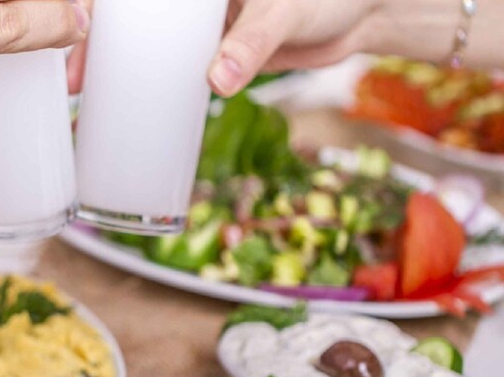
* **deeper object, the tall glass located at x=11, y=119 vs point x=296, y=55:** point x=296, y=55
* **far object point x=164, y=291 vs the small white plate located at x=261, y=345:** point x=164, y=291
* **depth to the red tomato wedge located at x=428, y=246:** 0.837 m
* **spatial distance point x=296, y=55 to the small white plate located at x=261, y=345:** 0.197 m
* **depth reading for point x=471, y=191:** 0.926 m
